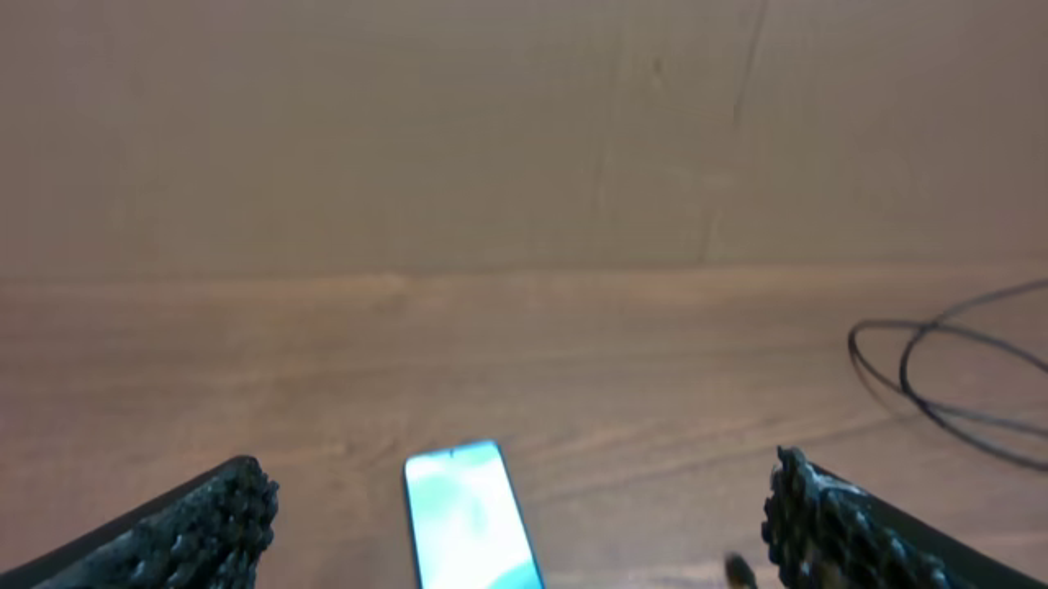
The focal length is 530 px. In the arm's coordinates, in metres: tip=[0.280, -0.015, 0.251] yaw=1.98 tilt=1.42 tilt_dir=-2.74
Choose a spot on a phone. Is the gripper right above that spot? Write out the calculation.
Phone: pixel (475, 555)
Where the gripper would land: below the picture
Error right in the picture ~ -0.017 m
Error up in the picture ~ 0.129 m
Picture right, in the arm's axes = (cos(yaw), sin(yaw)) = (cos(1.98), sin(1.98)) = (-0.398, 0.917)
Picture up, in the arm's axes = (-sin(yaw), cos(yaw)) = (-0.917, -0.398)
Move = error right * picture right + error up * picture up = -0.017 * (-0.398, 0.917) + 0.129 * (-0.917, -0.398) = (-0.112, -0.067) m
Target = tip + move = (0.280, -0.015) + (-0.112, -0.067) = (0.168, -0.082) m
Distance to move = sqrt((-0.112)**2 + (-0.067)**2) = 0.131 m
Lined up (within 0.02 m)? 0.131 >= 0.02, so no
